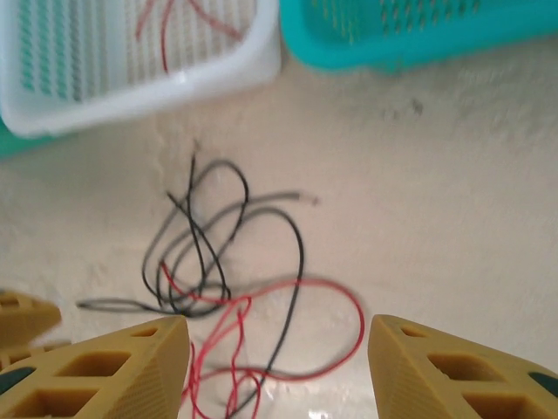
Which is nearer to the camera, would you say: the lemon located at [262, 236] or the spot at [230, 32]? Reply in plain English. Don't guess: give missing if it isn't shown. missing
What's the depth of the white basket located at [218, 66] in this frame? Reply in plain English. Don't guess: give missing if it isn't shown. The white basket located at [218, 66] sits about 8.3 inches away.
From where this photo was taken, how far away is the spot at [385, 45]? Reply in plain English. Roughly 6.7 inches from the viewpoint.
